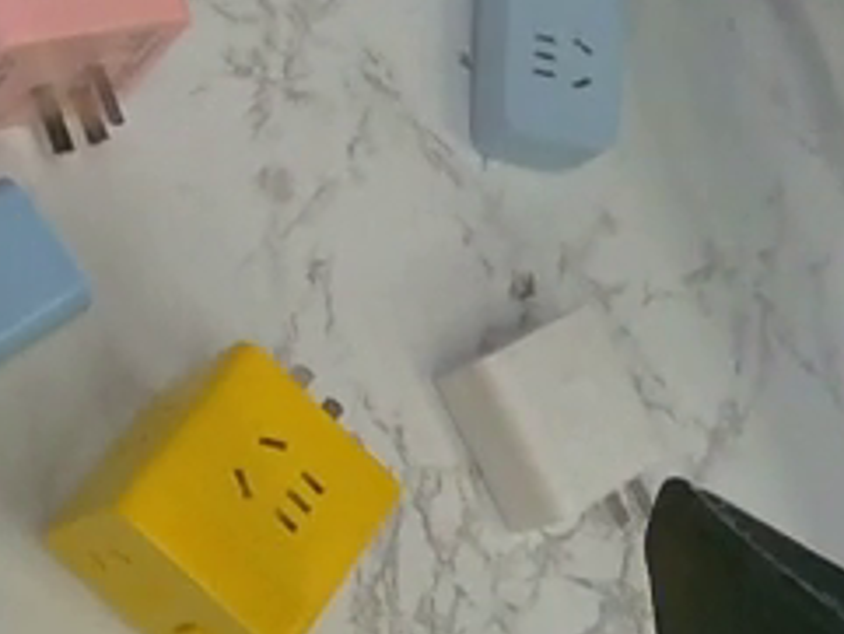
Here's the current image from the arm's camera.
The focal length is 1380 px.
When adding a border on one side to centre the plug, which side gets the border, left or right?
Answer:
Right.
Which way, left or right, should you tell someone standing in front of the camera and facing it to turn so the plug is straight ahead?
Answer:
Left.
